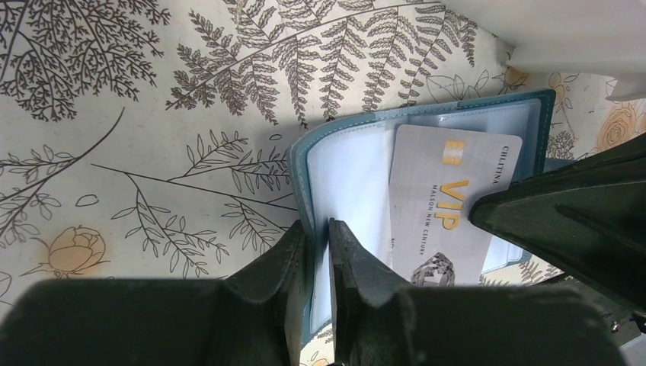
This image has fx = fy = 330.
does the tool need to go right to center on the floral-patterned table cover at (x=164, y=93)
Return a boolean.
false
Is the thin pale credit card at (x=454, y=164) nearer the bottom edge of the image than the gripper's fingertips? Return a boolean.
False.
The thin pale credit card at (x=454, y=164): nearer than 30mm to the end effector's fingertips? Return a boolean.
false
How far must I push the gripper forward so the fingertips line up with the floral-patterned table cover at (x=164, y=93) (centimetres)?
About 1.7cm.
